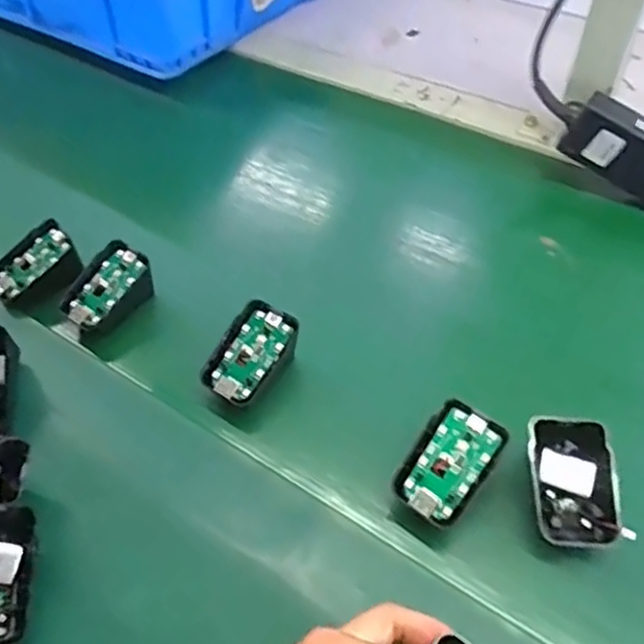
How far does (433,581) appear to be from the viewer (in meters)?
0.370

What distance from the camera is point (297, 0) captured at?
0.841 meters

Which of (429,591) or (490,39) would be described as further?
(490,39)

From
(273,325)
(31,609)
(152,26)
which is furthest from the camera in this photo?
(152,26)

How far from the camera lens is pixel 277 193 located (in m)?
0.588

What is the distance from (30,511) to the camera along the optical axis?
36.1cm

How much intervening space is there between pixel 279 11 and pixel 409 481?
2.123 feet

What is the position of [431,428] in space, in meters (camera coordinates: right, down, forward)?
(0.064, 0.062, 0.406)

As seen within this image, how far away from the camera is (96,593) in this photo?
0.397 metres

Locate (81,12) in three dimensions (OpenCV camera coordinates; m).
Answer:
(-0.267, -0.344, 0.705)

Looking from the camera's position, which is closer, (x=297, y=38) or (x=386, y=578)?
(x=386, y=578)

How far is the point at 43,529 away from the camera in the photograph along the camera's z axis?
365 mm

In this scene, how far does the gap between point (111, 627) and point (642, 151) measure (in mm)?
521

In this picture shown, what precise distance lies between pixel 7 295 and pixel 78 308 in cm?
6.0

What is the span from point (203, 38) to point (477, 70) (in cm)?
32.0

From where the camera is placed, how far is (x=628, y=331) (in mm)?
840

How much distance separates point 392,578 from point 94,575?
0.177 meters

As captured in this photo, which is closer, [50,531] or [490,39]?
[50,531]

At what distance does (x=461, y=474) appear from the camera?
0.396 metres

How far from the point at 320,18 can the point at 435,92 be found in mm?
228

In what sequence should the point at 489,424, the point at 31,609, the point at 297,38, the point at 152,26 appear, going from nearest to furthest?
the point at 31,609, the point at 489,424, the point at 152,26, the point at 297,38

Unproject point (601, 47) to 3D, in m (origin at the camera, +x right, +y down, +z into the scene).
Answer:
(0.223, -0.222, 0.539)

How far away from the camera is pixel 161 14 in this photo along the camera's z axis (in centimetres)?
65.9
